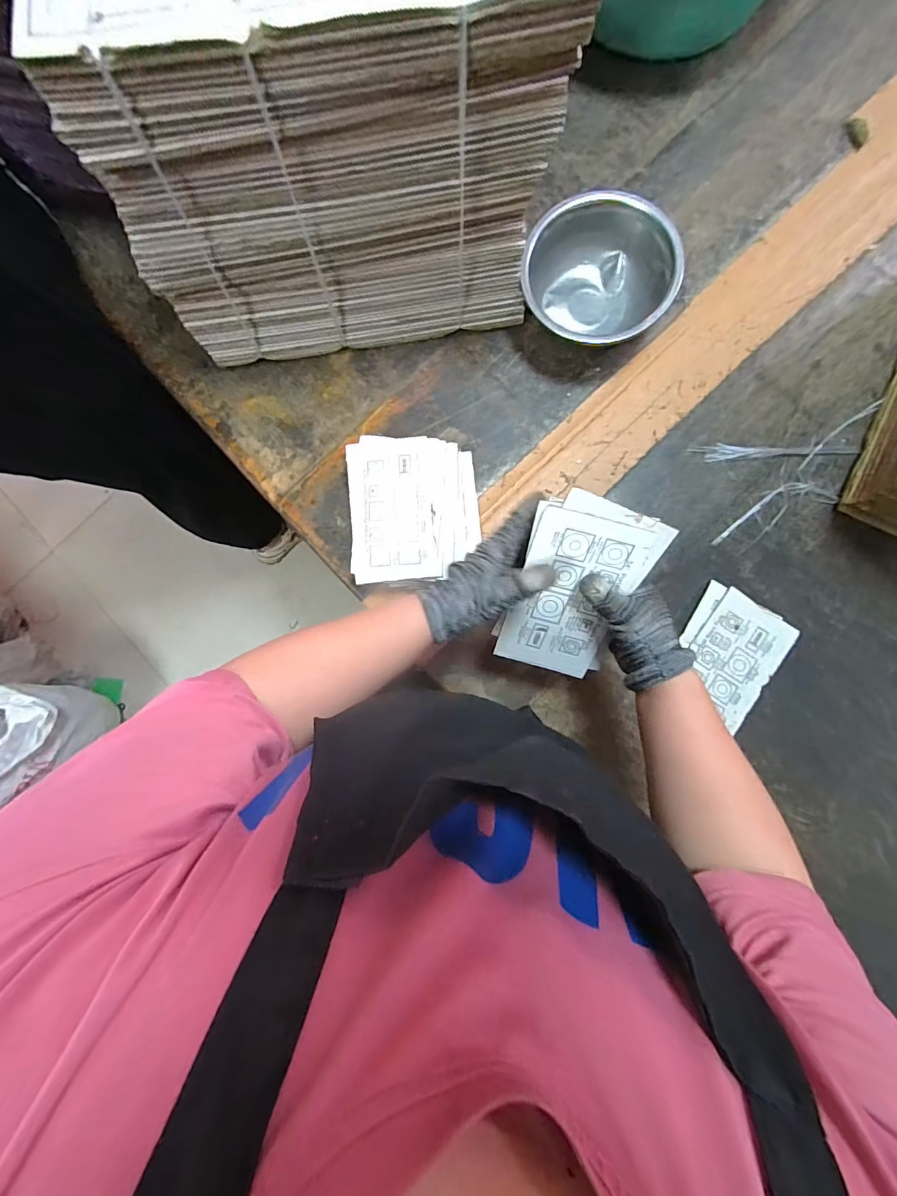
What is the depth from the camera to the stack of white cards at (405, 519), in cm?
51.6
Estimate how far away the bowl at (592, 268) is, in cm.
51.5
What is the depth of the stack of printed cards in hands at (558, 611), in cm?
39.4
